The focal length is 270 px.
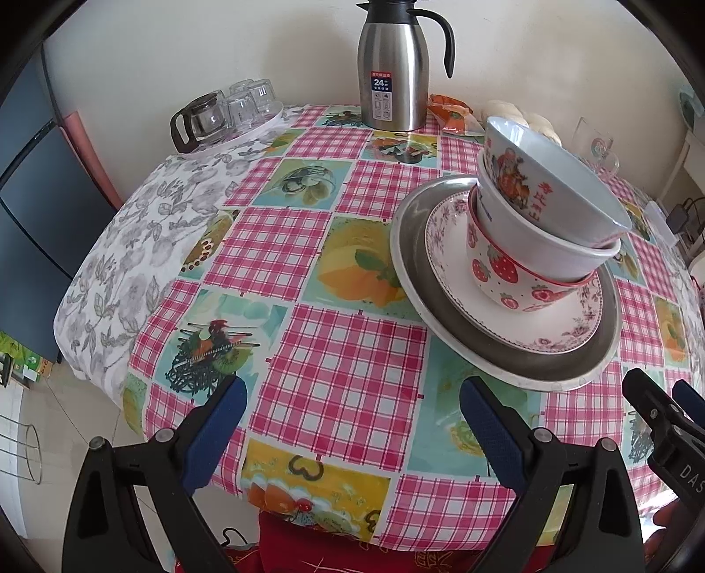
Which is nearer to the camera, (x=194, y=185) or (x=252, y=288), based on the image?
(x=252, y=288)

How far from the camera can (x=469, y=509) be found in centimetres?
14.7

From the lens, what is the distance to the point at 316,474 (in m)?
0.172

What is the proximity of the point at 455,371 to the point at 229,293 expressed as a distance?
231 millimetres

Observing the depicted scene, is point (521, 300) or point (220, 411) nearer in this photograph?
point (220, 411)

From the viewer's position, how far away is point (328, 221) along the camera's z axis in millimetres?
301

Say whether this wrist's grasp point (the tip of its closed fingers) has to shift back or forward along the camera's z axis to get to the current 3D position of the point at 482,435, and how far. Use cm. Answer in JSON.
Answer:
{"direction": "back", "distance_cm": 4.5}

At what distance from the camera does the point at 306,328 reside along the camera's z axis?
0.237m

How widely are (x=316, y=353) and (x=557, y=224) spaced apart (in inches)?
7.79

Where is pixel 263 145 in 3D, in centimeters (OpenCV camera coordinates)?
(-16.6, -29.8, 42.9)

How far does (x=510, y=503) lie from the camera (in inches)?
5.62

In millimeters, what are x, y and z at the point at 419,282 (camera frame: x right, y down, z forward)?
(47, -14, 184)

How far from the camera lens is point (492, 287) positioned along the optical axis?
174 mm

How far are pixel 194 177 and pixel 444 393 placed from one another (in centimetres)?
52.1

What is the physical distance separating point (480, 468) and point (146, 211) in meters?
0.605

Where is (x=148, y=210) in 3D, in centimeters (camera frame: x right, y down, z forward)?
(-37.8, -17.2, 37.6)

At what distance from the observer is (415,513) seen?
0.496 ft

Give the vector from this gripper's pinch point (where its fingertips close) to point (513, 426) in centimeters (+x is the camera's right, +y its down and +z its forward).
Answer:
(5.3, 0.6, -6.0)

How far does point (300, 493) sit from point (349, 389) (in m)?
0.093

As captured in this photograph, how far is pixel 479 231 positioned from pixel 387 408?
14.4 cm

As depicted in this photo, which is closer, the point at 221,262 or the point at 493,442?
the point at 493,442

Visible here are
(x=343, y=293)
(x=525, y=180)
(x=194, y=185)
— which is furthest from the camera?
(x=194, y=185)

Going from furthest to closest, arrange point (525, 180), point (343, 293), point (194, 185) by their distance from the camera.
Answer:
1. point (194, 185)
2. point (343, 293)
3. point (525, 180)

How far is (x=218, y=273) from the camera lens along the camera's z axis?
279 mm

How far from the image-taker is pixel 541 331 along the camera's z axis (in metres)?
0.176

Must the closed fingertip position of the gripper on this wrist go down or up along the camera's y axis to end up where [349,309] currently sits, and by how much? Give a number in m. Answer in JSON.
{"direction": "up", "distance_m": 0.029}

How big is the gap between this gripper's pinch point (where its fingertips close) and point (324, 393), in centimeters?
8.5
